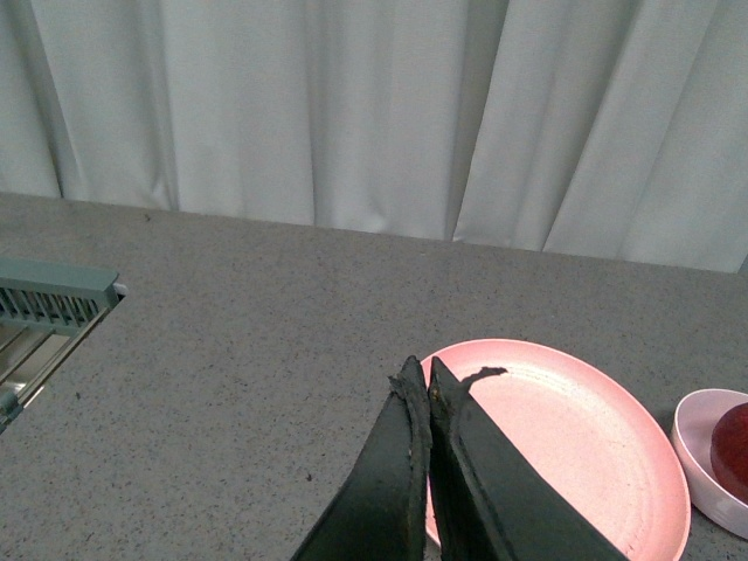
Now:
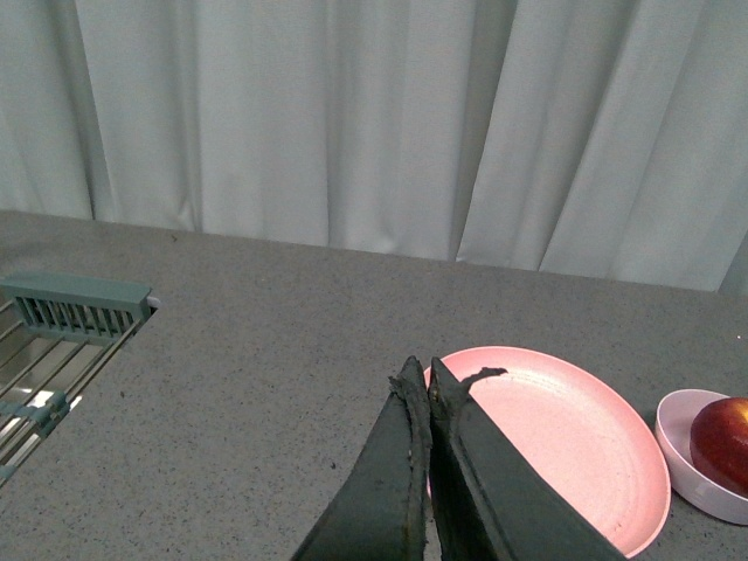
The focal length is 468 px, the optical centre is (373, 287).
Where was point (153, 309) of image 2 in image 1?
[121, 296]
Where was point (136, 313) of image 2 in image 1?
[101, 302]
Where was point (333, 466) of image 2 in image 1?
[309, 478]
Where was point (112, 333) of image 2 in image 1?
[79, 322]
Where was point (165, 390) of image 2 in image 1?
[126, 390]
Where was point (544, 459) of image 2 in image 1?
[546, 469]
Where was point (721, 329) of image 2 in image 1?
[741, 315]
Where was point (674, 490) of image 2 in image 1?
[694, 505]
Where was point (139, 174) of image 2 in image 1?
[107, 148]
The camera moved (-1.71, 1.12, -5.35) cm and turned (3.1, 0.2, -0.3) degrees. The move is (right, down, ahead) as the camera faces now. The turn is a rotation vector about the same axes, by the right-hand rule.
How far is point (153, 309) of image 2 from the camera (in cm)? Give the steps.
In image 1: (121, 296)
Lens distortion: small
Without the rotation = (121, 296) rotated by (-3.1, -0.2, 0.3) degrees = (118, 320)
Parallax in x = 118 − 153 = -35 px
Pixels from centre = 118 − 373 = -255 px
Depth = (focal length × move right − pixels from centre × move ahead) ÷ parallax = (468 × (-1.71) − (-255) × (-5.35)) ÷ (-35) = (-800.28 − 1364.25) ÷ (-35) = -2164.53 ÷ (-35) = 61.8 cm
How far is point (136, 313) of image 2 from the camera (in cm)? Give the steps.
In image 1: (101, 302)
Lens distortion: small
Without the rotation = (101, 302) rotated by (-3.1, -0.2, 0.3) degrees = (98, 326)
Parallax in x = 98 − 136 = -38 px
Pixels from centre = 98 − 373 = -275 px
Depth = (focal length × move right − pixels from centre × move ahead) ÷ parallax = (468 × (-1.71) − (-275) × (-5.35)) ÷ (-38) = (-800.28 − 1471.25) ÷ (-38) = -2271.53 ÷ (-38) = 59.8 cm
